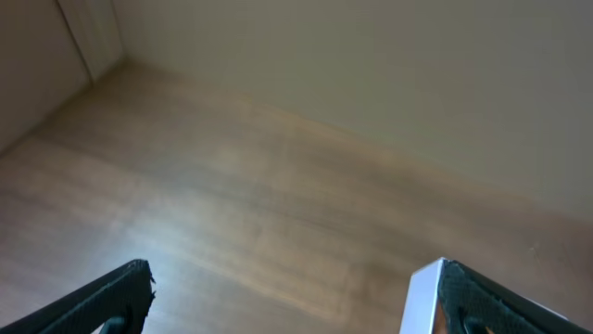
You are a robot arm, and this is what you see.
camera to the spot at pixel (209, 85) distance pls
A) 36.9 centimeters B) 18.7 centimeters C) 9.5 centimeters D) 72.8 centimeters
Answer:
D)
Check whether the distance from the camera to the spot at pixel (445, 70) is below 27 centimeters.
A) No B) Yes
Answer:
A)
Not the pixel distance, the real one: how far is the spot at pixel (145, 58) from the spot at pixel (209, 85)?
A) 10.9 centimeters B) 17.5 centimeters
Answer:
B)
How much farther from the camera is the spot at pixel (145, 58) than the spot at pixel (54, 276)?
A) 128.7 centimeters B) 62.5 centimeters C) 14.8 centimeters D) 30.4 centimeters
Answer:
D)
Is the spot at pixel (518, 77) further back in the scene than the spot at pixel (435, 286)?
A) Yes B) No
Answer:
A)
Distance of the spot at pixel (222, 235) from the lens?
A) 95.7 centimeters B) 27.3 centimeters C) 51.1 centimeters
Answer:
C)
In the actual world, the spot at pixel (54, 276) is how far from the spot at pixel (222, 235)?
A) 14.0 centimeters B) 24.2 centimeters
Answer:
B)
